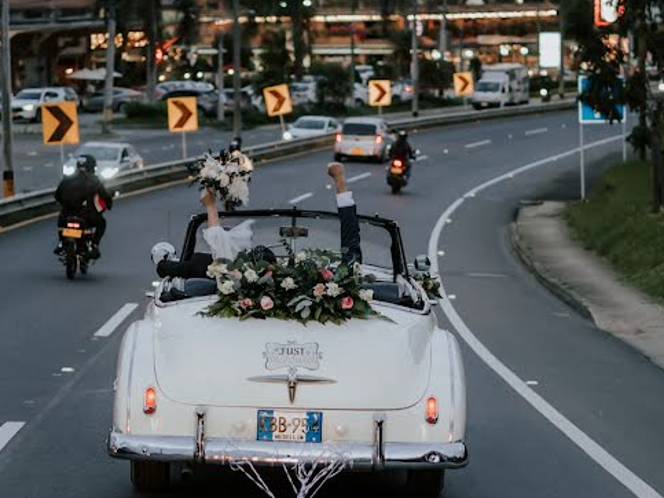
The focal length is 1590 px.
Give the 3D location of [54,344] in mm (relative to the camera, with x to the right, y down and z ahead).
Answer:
(-2911, 1002, 16608)

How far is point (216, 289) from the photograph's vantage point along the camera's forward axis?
32.4ft

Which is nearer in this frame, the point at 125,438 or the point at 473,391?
the point at 125,438

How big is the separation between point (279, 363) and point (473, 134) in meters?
65.7

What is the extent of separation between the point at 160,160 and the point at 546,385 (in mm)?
43927

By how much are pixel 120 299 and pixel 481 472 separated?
11.4 meters

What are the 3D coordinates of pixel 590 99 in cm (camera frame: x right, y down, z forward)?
(591, -341, 3660)

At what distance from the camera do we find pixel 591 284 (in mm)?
25065

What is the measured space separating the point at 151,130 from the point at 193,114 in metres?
29.2

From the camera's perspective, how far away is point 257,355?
29.1ft

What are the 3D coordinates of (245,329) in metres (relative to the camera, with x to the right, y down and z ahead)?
(-0.50, 0.46, 9.13)

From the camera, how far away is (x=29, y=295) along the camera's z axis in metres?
21.5

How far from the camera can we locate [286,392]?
8729 mm

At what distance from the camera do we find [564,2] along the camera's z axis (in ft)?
247

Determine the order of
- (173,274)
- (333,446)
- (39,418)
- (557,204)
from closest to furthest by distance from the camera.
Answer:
(333,446)
(173,274)
(39,418)
(557,204)

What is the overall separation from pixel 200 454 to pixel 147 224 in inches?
1017

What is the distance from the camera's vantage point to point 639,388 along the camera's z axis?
14.7 m

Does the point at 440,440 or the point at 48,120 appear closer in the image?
the point at 440,440

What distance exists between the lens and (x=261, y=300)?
30.1 ft

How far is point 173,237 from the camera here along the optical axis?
108 feet

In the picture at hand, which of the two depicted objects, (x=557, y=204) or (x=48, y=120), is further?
(x=557, y=204)

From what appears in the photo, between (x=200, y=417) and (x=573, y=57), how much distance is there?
32310 mm

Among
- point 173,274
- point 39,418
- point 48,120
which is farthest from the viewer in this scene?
point 48,120
